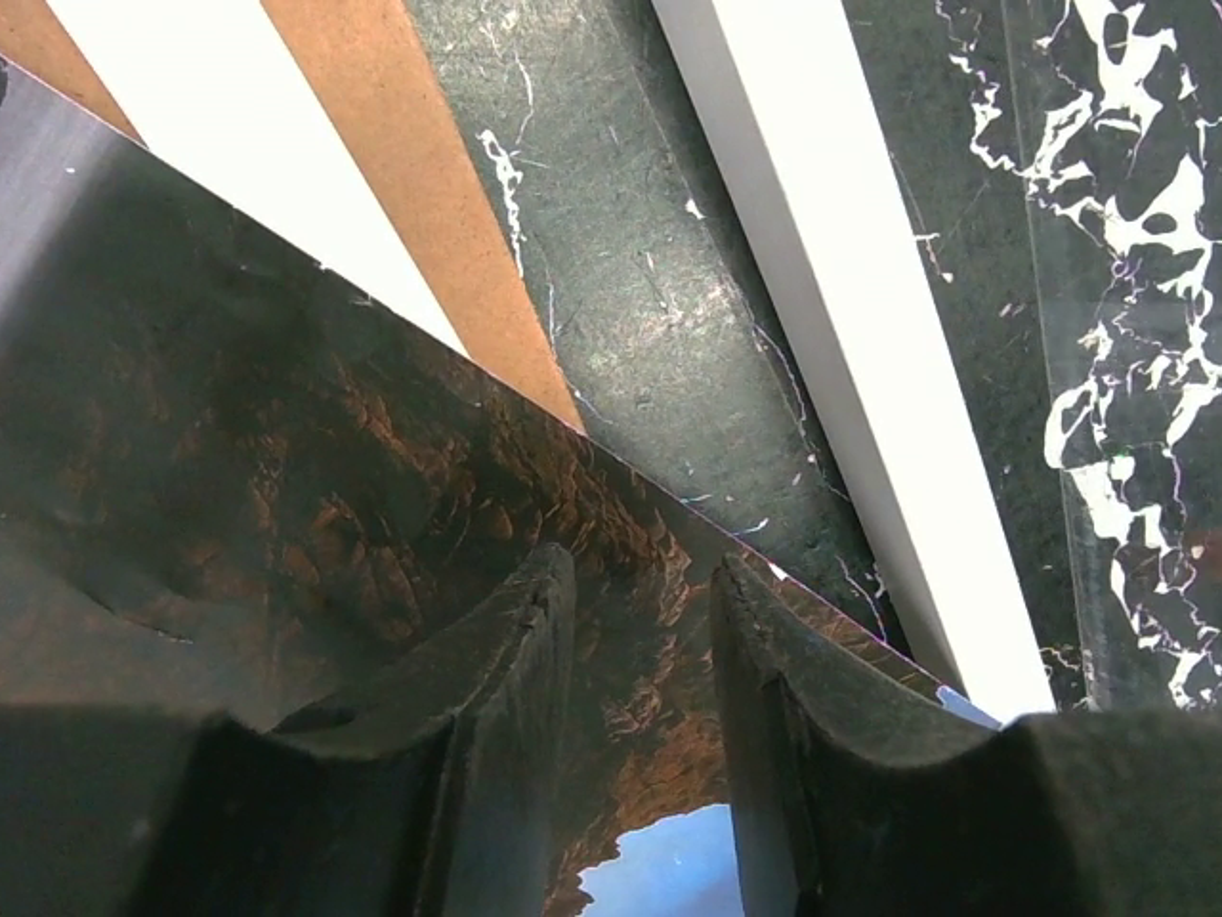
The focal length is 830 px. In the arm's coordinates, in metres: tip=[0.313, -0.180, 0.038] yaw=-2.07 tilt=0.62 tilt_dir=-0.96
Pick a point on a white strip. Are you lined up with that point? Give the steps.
White strip: at (764, 52)
Where the gripper would land if lowered vertically: (617, 534)
Offset right in the image ≈ 0.019 m
Offset up in the image ≈ 0.083 m
Image right, in the arm's axes = (cos(yaw), sin(yaw)) = (cos(-2.07), sin(-2.07)) = (-0.479, -0.878)
Image up, in the arm's axes = (-sin(yaw), cos(yaw)) = (0.878, -0.479)
Move = offset right × image right + offset up × image up = 0.019 × (-0.479, -0.878) + 0.083 × (0.878, -0.479) = (0.064, -0.056) m
New position = tip + move = (0.313, -0.180) + (0.064, -0.056) = (0.377, -0.236) m
Length of the move = √(0.064² + (-0.056)²) = 0.085 m
Lined up (within 0.02 m)? 0.085 ≥ 0.02, so no
